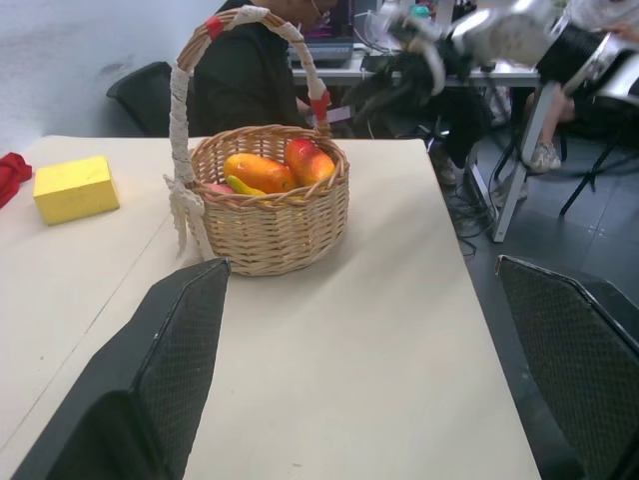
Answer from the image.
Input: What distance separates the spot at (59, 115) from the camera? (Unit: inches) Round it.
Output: roughly 33 inches
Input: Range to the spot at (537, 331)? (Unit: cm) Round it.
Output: roughly 8 centimeters
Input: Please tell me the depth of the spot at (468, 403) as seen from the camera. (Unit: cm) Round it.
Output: roughly 32 centimeters
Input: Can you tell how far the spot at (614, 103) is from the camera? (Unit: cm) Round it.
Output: roughly 36 centimeters
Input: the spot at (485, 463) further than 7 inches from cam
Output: yes
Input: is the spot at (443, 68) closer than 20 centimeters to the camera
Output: no
